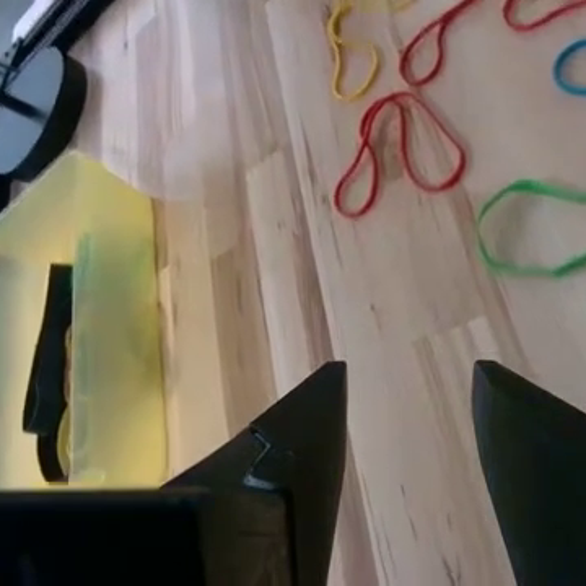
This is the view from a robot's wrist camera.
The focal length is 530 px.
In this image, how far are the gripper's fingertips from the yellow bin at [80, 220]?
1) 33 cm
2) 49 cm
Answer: 1)
